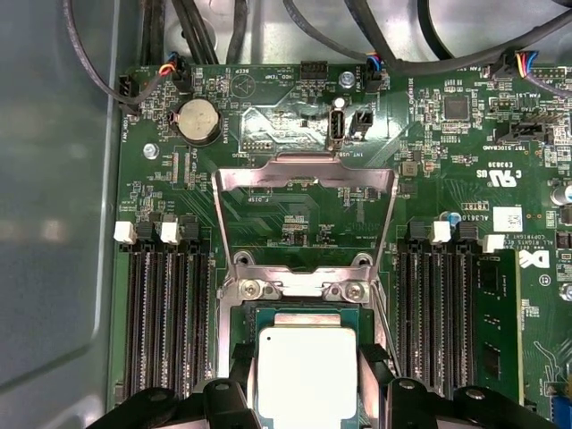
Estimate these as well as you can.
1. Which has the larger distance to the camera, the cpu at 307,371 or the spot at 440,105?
Farther: the spot at 440,105
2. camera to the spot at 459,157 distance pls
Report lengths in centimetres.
The camera is 16.5cm from the spot at 459,157.
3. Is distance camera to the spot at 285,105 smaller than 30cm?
Yes.
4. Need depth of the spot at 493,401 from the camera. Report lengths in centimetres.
Estimated at 9.7cm.
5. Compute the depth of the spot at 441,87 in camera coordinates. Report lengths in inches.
Around 6.6in.
